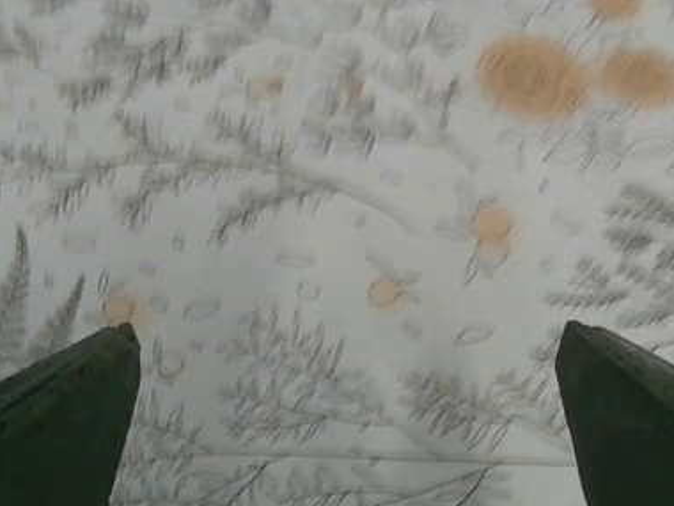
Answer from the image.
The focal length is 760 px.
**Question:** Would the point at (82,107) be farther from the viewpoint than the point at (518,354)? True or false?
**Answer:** true

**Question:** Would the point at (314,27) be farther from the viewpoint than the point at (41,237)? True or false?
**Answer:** true

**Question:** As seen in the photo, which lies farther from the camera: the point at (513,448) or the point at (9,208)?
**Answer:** the point at (9,208)

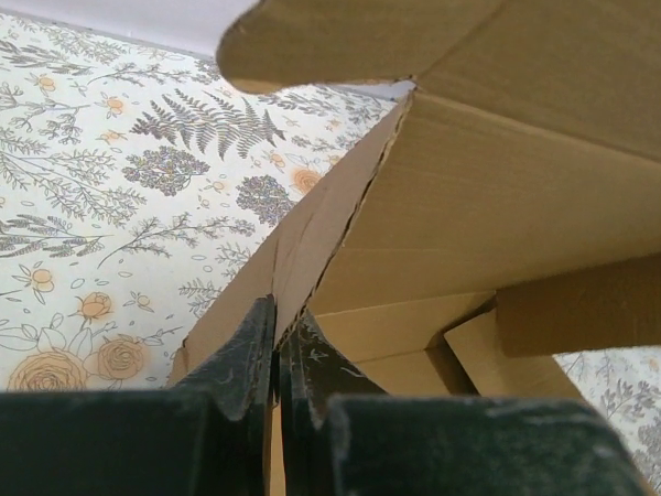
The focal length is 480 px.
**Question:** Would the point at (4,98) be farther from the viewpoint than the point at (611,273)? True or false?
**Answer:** true

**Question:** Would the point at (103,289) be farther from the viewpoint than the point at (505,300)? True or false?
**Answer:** false

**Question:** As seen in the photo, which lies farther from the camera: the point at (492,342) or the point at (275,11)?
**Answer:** the point at (492,342)

